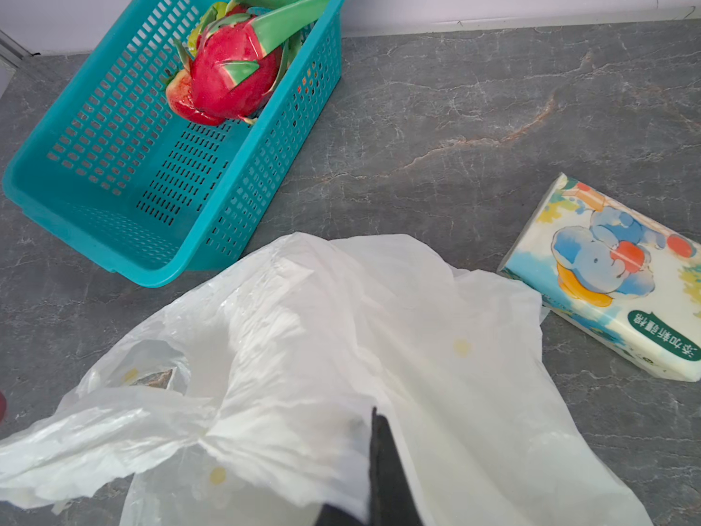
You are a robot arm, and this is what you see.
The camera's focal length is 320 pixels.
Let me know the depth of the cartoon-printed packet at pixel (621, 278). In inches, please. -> About 8.7 inches.
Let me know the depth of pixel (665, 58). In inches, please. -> About 12.4 inches.
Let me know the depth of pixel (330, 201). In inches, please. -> About 14.5 inches.
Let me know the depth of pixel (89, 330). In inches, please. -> About 15.8 inches.
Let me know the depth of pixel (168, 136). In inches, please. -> About 17.7 inches.
